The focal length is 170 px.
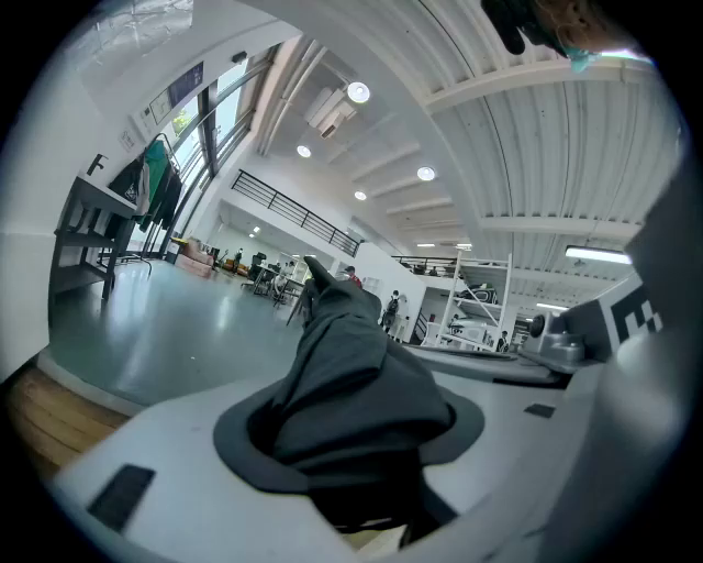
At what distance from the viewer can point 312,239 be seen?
5862 mm

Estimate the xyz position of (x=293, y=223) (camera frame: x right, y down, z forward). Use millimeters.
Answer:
(-1973, -1919, 5444)

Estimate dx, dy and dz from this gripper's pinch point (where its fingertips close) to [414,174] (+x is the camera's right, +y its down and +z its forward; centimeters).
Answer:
(195.4, -324.3, 425.6)

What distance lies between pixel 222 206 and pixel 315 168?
11.362ft

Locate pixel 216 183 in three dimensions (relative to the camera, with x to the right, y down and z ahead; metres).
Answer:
(-3.533, -2.535, 3.301)

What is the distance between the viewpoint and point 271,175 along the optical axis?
4721 millimetres

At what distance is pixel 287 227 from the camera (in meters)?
5.347

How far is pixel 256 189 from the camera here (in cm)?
457.5

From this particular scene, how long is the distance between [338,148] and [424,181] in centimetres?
283.6

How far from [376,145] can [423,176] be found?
1.608m

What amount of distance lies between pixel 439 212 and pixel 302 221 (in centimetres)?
490.7

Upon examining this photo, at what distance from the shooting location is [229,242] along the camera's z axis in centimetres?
522.1

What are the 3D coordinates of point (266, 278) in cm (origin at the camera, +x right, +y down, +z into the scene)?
(-227.4, 0.3, 419.1)

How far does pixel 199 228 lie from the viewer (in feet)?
11.359

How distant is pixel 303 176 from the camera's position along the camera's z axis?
17.053 ft

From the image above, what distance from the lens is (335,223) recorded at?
6.130 metres

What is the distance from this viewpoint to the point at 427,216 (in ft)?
18.829

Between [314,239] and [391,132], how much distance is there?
4157 mm

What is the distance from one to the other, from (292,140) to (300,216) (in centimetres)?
255.5
